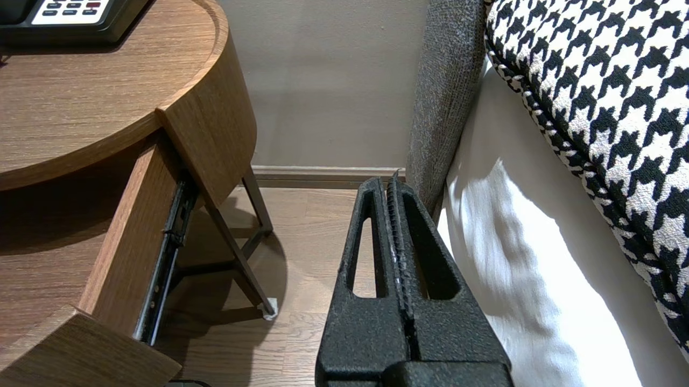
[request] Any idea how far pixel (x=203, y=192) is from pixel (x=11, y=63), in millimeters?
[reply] Approx. 276 millimeters.
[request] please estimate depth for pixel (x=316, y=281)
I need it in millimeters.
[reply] Approx. 1038 millimeters.
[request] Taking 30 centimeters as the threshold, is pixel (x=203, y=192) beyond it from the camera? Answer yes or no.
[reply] Yes.
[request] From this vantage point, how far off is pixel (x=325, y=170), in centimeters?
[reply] Approx. 121.4 centimeters.
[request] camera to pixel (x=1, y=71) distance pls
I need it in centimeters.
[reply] Approx. 40.9 centimeters.
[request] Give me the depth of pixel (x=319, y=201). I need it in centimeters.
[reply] Approx. 125.1 centimeters.
